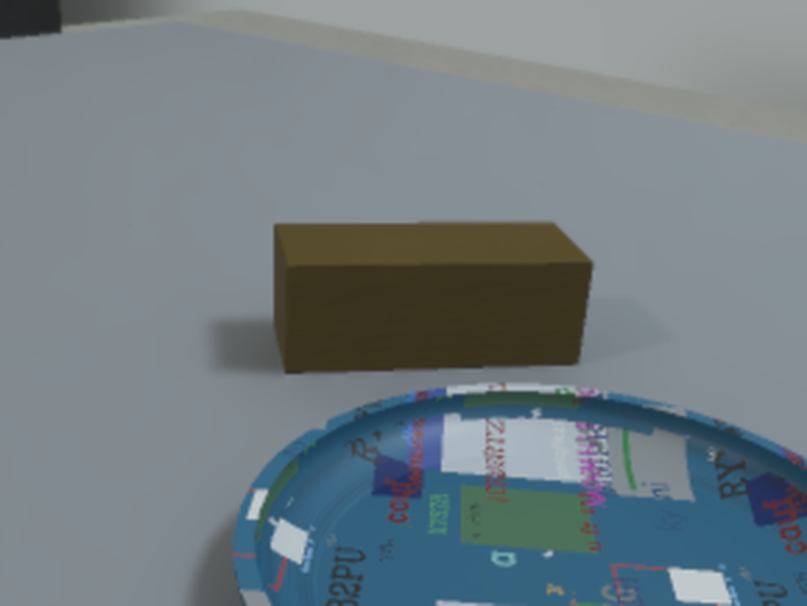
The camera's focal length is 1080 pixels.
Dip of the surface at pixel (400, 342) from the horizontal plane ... 90 degrees
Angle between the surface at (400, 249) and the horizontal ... 1 degree
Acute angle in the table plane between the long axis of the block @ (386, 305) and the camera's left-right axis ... 11 degrees
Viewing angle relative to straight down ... 68 degrees
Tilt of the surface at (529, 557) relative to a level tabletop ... 0 degrees
